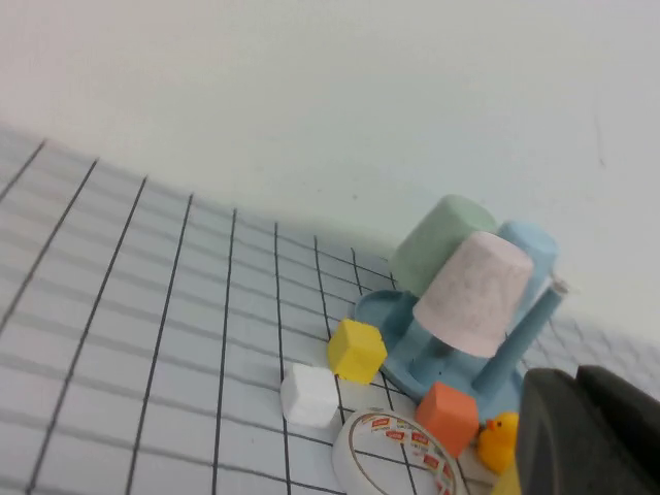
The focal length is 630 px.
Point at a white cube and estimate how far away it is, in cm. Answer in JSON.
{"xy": [307, 392], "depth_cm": 42.3}
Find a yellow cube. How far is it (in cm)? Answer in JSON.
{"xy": [356, 348], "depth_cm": 48.3}
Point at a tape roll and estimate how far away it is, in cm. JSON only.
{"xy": [393, 427], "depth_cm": 45.8}
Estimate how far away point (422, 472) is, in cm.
44.5
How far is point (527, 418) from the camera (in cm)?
11.1
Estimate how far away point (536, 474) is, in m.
0.104
